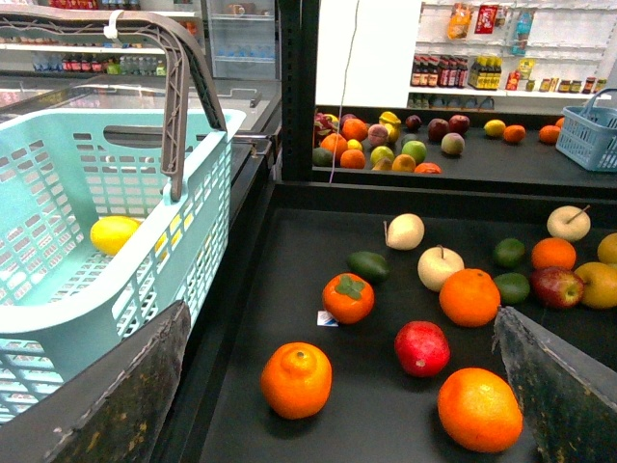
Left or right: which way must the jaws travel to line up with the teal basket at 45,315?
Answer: left
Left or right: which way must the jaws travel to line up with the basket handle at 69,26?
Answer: left
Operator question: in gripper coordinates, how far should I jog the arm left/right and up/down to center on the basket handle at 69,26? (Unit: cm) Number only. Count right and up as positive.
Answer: (-18.3, 6.2)
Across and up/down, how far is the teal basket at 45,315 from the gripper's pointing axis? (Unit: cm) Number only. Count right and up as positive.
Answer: (-13.3, -5.4)
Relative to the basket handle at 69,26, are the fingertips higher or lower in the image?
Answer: lower
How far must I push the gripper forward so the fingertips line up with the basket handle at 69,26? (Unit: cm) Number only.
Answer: 24.1
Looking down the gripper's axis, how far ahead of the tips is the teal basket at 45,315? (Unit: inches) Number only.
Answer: 2.3
